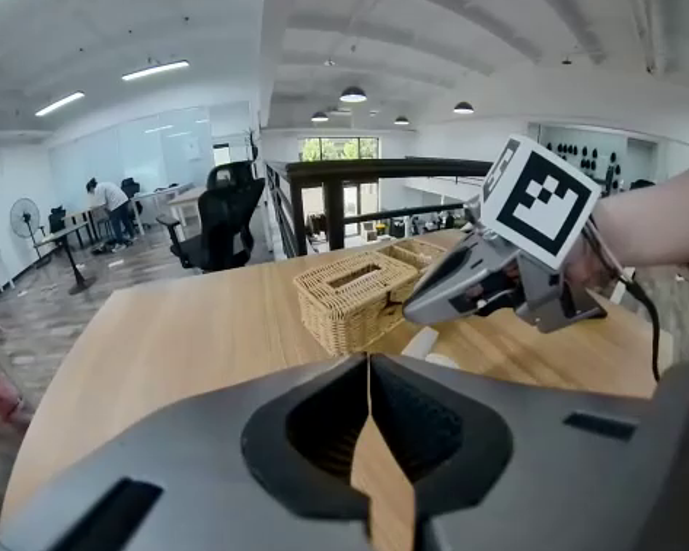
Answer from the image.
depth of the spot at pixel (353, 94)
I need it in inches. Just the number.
130.0
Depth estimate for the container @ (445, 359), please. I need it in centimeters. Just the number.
32.6
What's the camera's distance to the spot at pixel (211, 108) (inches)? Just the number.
148.7
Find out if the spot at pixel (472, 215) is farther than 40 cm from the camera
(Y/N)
N
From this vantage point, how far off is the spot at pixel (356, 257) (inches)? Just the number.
16.9
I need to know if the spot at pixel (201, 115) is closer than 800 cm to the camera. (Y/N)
Y
